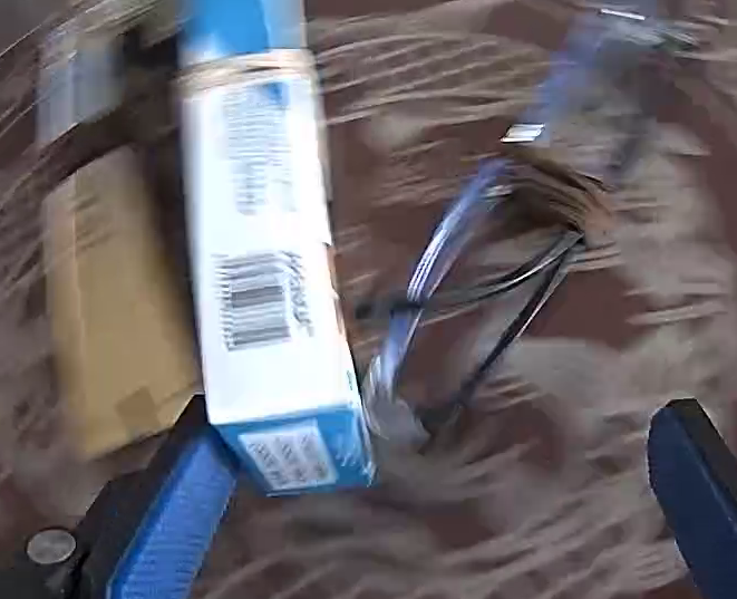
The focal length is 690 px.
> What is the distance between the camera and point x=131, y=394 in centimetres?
13.3
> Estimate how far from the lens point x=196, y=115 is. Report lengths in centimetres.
13.5
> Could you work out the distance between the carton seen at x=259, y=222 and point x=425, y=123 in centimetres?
6.4
